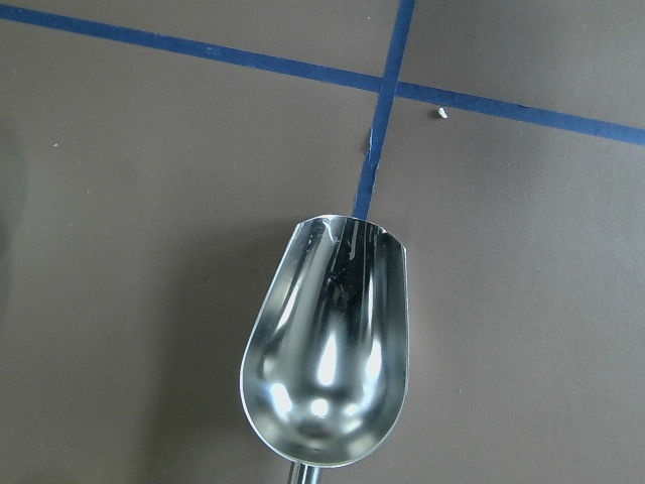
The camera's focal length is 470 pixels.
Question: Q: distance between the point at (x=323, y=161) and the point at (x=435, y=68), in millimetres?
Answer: 96 millimetres

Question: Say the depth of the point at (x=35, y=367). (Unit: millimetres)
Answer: 321 millimetres

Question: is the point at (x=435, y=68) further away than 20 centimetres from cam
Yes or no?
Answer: yes

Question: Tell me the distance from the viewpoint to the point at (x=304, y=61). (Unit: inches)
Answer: 12.2 inches

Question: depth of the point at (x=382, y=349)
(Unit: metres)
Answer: 0.285 metres

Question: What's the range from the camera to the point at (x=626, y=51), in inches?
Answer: 11.7 inches

